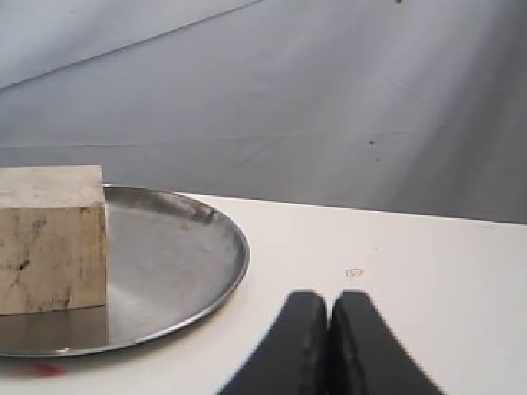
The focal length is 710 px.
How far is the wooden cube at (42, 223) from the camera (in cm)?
52.9
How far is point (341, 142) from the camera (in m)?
1.26
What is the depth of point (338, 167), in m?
1.28
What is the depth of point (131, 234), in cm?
61.4
